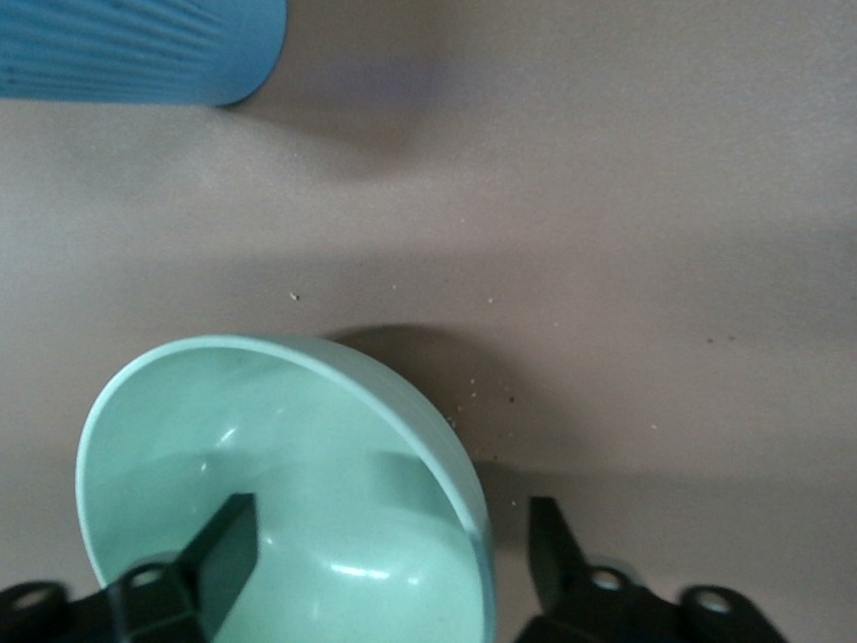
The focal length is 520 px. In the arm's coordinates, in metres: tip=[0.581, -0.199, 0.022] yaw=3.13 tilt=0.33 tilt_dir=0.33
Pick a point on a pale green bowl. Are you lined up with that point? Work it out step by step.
Pale green bowl: pixel (362, 478)
Where the gripper would land: (418, 480)
Error right in the image: about -0.022 m
Error up in the image: about -0.003 m
Image right, in the arm's axes = (cos(yaw), sin(yaw)) = (cos(3.13), sin(3.13)) = (-1.000, 0.012)
Image up, in the arm's axes = (-sin(yaw), cos(yaw)) = (-0.012, -1.000)
Move = error right * image right + error up * image up = -0.022 * (-1.000, 0.012) + (-0.003) * (-0.012, -1.000) = (0.022, 0.003) m
Target = tip + move = (0.581, -0.199) + (0.022, 0.003) = (0.603, -0.196) m
Distance to move = sqrt(0.022^2 + 0.003^2) = 0.022 m
Lined up (within 0.02 m)? 0.022 >= 0.02, so no
